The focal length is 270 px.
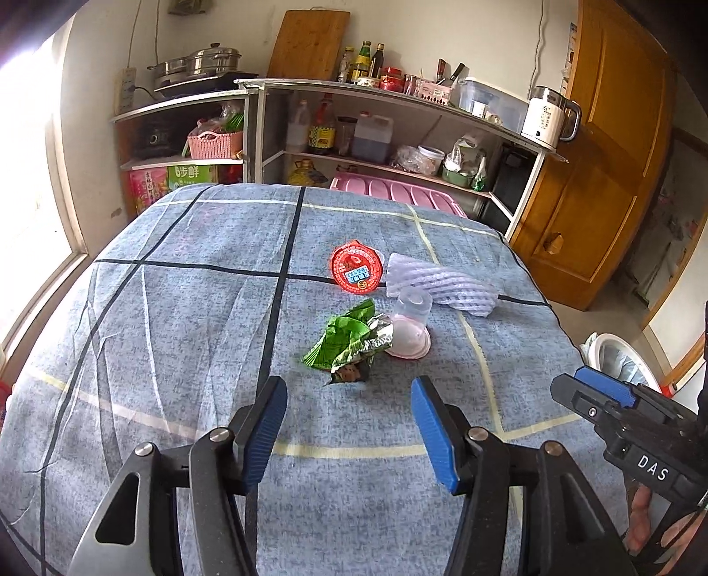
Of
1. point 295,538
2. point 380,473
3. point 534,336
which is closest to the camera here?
point 295,538

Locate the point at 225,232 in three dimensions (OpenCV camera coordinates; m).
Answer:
(-0.148, -0.091, 0.287)

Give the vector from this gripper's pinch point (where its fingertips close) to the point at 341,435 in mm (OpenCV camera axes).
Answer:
(-5, 41, 23)

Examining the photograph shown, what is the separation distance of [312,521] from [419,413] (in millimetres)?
87

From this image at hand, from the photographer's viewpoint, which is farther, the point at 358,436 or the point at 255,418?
the point at 358,436

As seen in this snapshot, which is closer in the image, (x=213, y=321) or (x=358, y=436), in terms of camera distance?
(x=358, y=436)

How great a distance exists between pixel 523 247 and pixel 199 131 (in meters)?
1.48

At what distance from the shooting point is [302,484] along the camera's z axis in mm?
128

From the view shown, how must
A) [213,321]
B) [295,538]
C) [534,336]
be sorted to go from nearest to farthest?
1. [295,538]
2. [213,321]
3. [534,336]

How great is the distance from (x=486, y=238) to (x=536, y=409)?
0.29 m

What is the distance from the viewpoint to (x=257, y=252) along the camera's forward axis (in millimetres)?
268

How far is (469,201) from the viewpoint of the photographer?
4.043 ft

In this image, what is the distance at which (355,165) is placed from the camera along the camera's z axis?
3.698 ft

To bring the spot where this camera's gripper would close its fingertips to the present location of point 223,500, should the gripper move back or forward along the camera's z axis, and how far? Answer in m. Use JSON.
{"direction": "back", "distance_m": 0.083}

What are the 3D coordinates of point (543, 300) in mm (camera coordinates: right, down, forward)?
(257, -13, 298)

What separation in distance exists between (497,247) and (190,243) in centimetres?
42.5

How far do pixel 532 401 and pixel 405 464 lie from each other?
0.420 feet

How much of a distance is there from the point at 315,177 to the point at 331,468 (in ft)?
4.13

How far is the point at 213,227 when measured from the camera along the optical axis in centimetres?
29.4

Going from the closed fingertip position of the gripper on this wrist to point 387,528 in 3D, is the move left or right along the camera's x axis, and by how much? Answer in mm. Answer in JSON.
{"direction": "right", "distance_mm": 21}

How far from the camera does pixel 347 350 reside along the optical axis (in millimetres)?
170

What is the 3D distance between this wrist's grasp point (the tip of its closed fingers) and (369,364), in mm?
60

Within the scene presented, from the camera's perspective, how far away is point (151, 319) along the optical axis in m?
0.18

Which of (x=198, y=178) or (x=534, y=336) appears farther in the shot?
(x=198, y=178)

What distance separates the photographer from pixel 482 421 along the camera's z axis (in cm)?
17.1

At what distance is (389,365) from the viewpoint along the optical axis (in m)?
0.20

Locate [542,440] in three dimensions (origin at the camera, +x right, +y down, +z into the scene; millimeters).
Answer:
(153, 104, 159)
